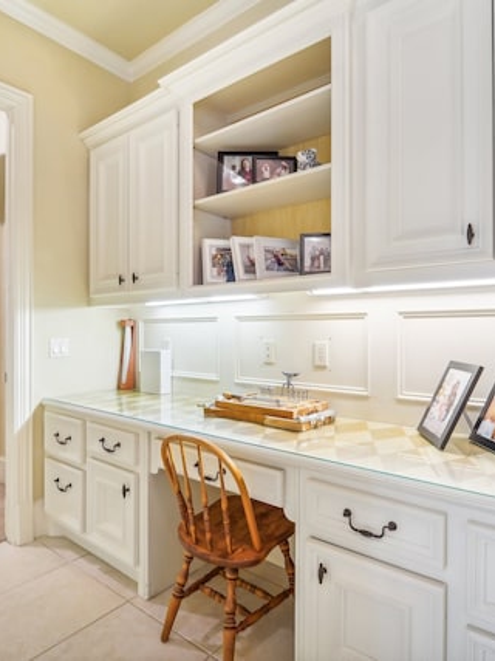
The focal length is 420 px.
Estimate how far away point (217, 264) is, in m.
2.014
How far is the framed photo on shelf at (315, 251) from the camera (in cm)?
167.7
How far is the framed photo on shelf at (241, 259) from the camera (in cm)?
190.8
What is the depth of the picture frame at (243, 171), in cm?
200.2
